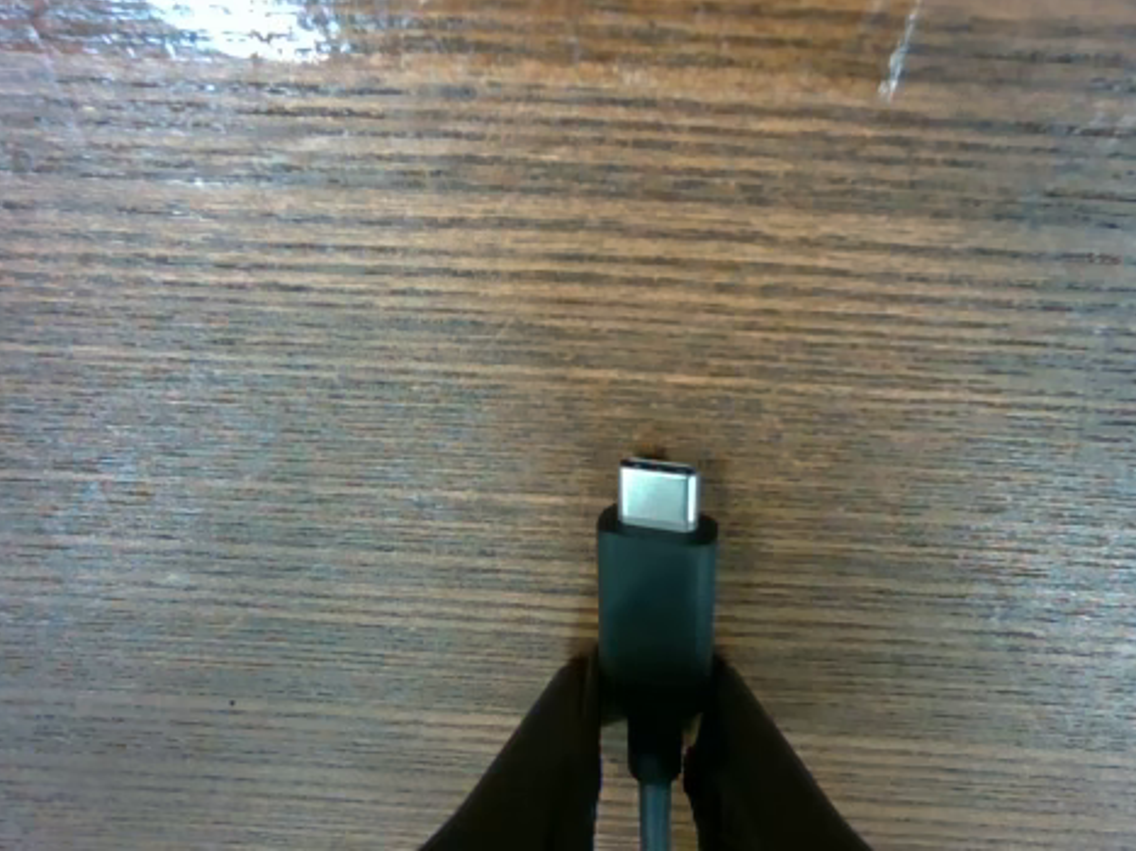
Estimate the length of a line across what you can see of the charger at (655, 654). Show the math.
Actual size ≈ 1.2 cm
Endpoints: (599, 654), (711, 654)
Size in the image = 711 − 599 = 112 px
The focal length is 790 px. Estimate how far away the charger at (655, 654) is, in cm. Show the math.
Depth = focal length × actual size / size in the image = 790 × 1.2 / 112 = 8.5 cm
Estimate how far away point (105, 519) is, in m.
0.086
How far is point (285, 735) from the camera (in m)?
0.101
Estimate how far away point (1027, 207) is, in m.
0.067
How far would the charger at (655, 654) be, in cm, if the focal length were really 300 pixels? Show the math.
Depth = focal length × actual size / size in the image = 300 × 1.2 / 112 = 3.2 cm
